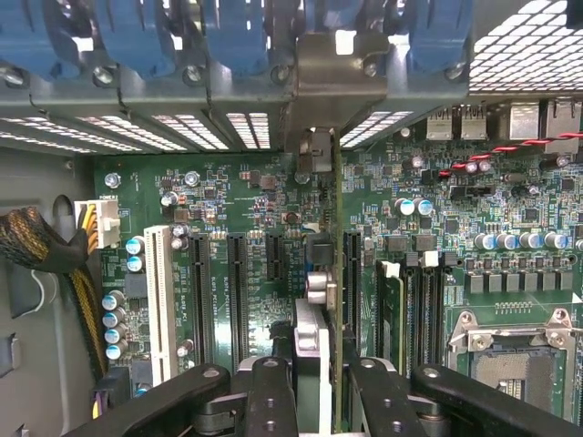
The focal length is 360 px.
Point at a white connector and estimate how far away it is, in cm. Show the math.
Location: (157, 236)
Opposite edges: (148, 306), (174, 304)
Span in pixels = sqrt((174 - 148)^2 + (306 - 304)^2) = 26 px
Actual span: about 1.4 cm
Depth = focal length * actual span / span in pixels = 360 * 1.4 / 26 = 19.4 cm
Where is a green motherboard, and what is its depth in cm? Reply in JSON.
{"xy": [248, 211], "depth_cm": 19.4}
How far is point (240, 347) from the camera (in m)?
0.199
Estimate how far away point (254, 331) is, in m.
0.199
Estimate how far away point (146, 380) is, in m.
0.195
